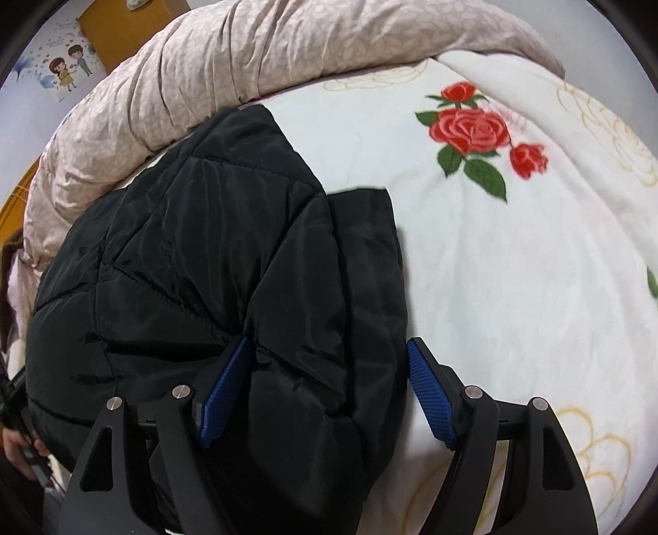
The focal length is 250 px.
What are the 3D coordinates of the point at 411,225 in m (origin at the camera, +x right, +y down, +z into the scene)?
(0.058, -0.035, 0.165)

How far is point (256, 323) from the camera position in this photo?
110 mm

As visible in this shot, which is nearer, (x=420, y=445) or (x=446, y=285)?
(x=420, y=445)

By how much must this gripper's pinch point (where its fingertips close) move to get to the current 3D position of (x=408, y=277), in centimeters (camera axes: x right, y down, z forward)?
(4.8, -3.6, 2.0)

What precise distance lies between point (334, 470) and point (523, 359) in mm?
110

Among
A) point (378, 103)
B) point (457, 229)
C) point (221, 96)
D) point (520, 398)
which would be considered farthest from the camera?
point (221, 96)

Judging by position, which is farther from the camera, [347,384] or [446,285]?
[446,285]

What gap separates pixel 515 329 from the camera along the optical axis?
109mm

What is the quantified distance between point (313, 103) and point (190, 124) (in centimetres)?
32.5

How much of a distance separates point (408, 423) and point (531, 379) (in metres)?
0.072

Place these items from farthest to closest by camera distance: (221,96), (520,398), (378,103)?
1. (221,96)
2. (378,103)
3. (520,398)

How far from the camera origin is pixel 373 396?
0.323ft

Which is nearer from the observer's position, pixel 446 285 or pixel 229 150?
pixel 446 285

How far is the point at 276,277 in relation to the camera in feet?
0.381

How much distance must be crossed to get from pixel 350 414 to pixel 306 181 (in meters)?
0.127

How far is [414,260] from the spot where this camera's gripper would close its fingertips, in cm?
7.5

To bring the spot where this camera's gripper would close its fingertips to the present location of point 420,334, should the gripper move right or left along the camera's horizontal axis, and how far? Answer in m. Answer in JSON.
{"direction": "right", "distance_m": 0.050}

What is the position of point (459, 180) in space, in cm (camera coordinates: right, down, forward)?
(10.2, -7.4, 16.7)

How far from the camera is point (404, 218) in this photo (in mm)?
170

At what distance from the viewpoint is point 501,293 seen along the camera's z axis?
0.122 metres

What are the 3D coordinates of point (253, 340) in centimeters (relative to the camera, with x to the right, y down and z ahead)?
(-3.4, 3.0, 11.2)

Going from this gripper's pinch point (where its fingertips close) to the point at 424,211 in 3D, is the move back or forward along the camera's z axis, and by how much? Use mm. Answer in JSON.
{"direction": "forward", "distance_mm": 37}

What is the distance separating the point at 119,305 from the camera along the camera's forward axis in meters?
0.119

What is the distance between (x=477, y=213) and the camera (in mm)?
150

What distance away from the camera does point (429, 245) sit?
154 mm

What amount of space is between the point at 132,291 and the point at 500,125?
337mm

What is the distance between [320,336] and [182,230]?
104mm
